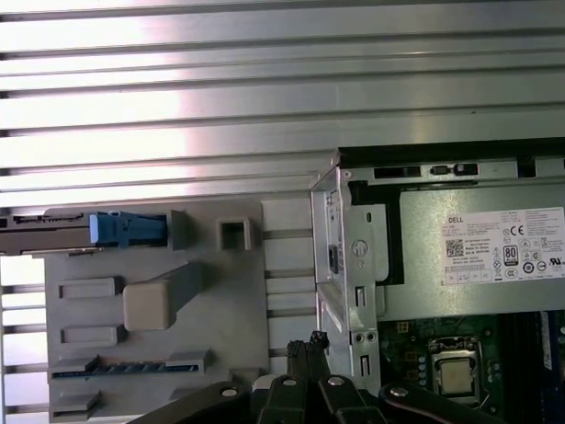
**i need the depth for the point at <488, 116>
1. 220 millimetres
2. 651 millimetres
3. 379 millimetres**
3

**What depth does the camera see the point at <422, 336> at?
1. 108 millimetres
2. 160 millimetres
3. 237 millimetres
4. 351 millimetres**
4

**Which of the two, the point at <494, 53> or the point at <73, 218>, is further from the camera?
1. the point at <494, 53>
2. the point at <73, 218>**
1

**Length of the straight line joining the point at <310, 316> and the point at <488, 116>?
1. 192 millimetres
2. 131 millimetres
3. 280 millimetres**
3

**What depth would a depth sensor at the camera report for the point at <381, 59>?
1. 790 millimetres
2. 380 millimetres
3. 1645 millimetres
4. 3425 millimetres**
2

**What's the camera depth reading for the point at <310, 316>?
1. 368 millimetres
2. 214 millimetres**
1

